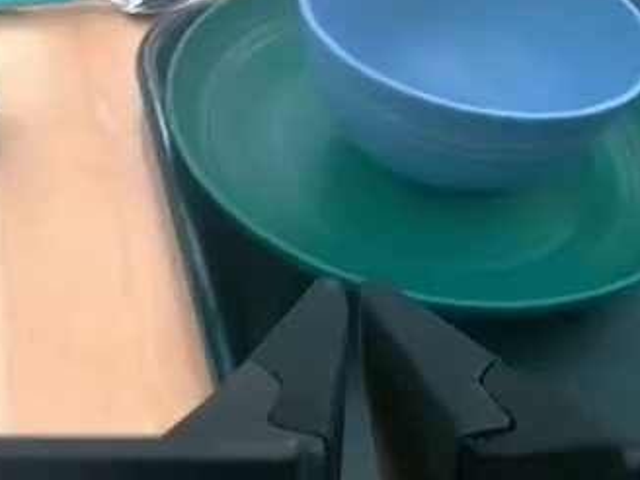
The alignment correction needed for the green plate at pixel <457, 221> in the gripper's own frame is 0.062 m right and 0.051 m down.
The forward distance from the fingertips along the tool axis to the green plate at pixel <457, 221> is 0.173 m.
